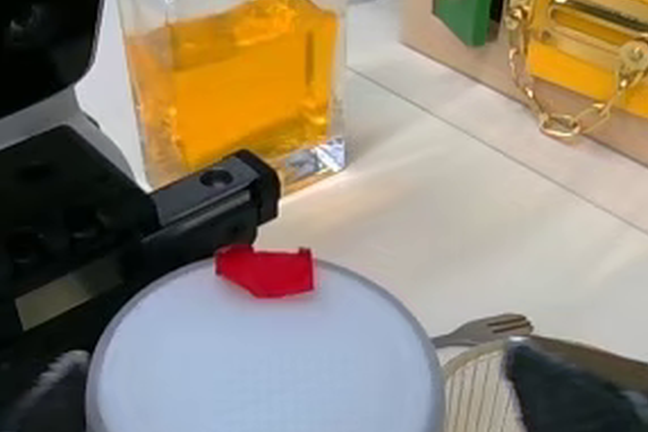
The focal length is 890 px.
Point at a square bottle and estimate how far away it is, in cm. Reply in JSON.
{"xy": [234, 50], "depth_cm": 38.1}
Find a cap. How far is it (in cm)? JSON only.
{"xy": [263, 401], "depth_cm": 9.6}
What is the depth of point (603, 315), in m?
0.366
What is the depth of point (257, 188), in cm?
16.3
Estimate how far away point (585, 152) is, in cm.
44.6
